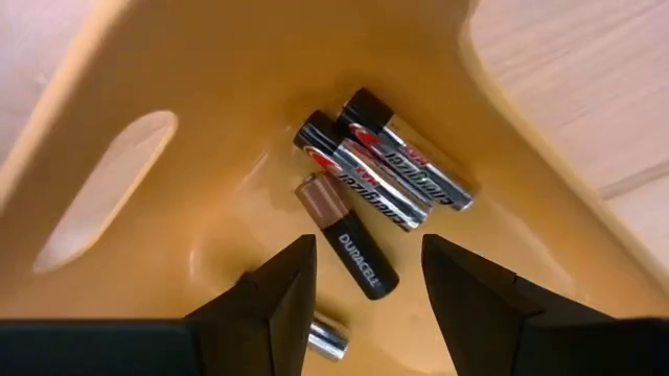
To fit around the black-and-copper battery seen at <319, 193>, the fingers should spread 1.3 cm.
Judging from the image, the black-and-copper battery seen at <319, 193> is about 5.1 cm long.
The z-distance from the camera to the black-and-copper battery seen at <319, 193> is 11.8 cm.
